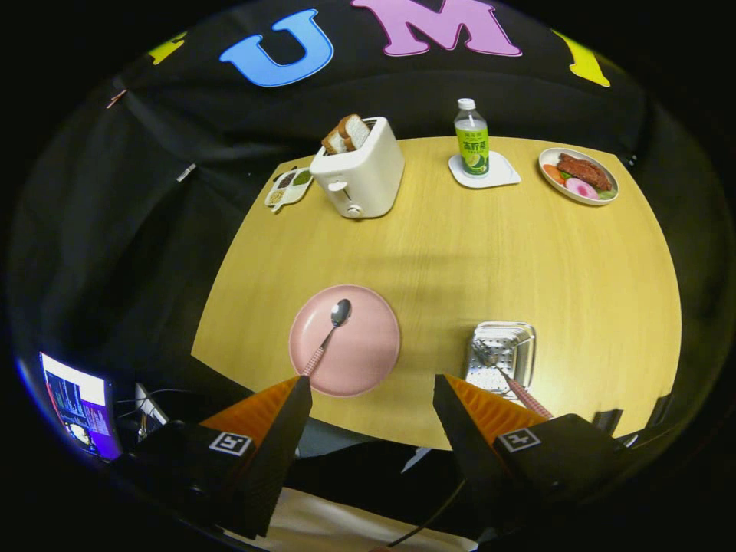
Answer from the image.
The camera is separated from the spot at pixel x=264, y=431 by 76 mm.
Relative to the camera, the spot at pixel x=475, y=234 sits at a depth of 425 mm.
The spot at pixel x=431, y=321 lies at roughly 375 mm from the camera.
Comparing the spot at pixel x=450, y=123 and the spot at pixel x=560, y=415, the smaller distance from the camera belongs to the spot at pixel x=560, y=415.
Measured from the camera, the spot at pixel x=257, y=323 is 488 mm away.
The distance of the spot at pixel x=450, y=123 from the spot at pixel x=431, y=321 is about 626 mm.
